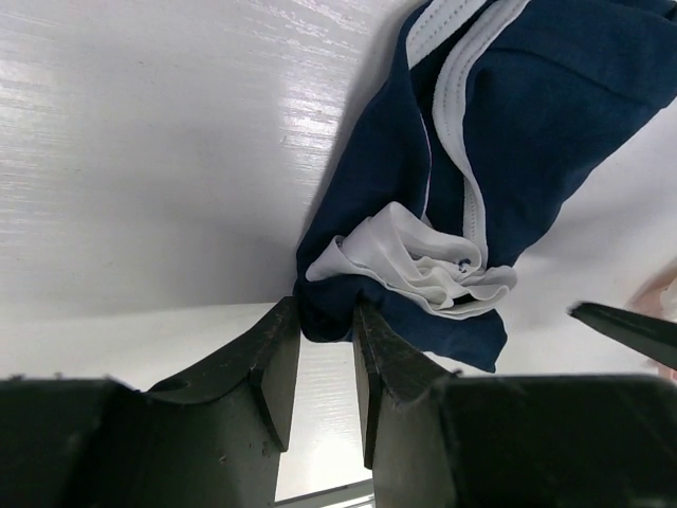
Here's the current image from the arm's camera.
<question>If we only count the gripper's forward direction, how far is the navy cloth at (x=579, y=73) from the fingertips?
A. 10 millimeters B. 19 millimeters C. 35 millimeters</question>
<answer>C</answer>
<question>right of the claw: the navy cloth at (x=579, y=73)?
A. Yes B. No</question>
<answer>A</answer>
